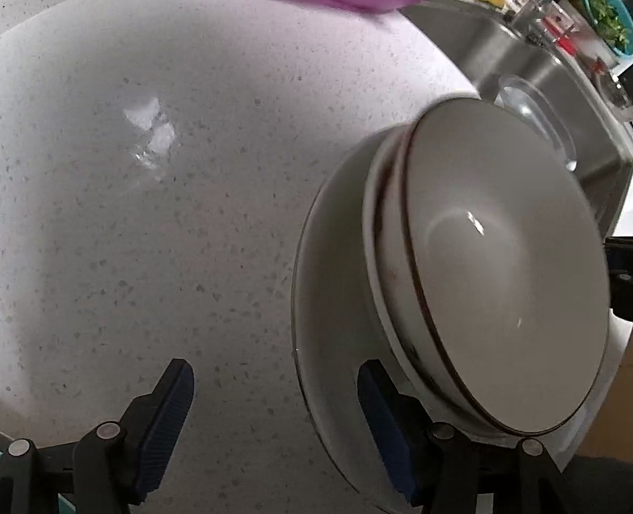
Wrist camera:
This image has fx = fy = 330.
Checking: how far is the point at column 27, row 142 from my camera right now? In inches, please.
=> 3.9
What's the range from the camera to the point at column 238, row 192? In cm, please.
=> 12.2
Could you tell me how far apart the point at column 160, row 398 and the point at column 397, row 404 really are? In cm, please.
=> 6.3
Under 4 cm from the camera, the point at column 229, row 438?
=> no
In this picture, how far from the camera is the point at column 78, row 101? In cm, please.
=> 11.3
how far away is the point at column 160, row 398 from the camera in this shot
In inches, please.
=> 2.9
